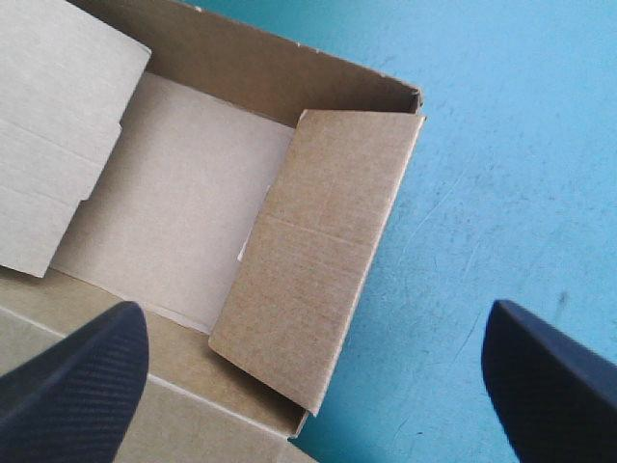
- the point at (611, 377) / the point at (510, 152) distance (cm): 33.2
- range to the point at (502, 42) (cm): 40.6
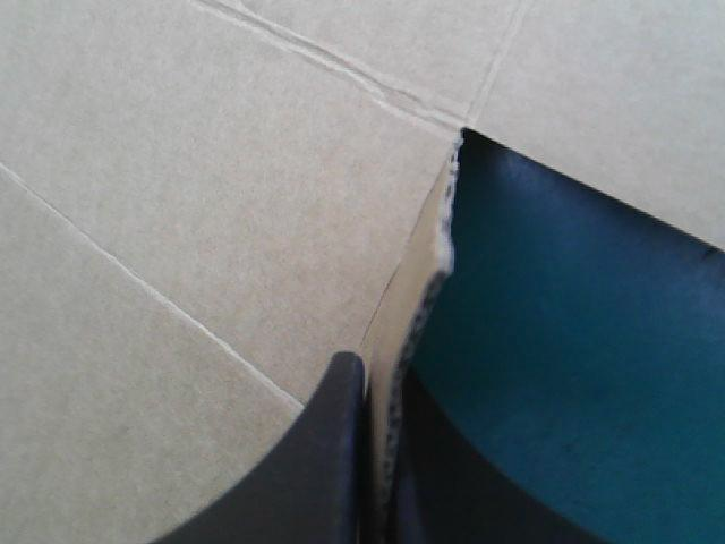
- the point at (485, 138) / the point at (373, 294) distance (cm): 5.9
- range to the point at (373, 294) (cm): 18.0
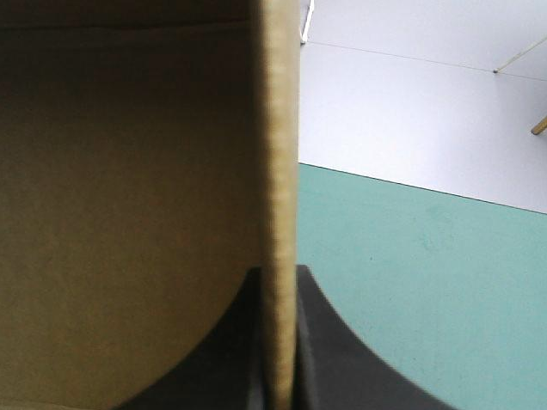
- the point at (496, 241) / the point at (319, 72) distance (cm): 42.8
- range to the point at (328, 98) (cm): 75.5
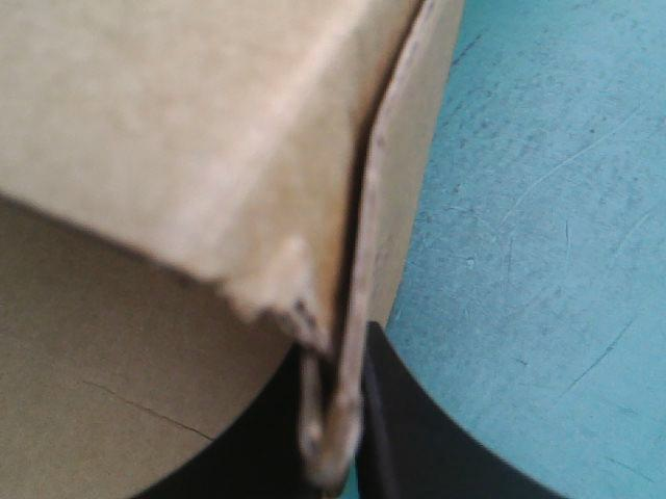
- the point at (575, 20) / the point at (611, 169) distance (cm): 9.1
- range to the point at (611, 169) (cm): 25.2
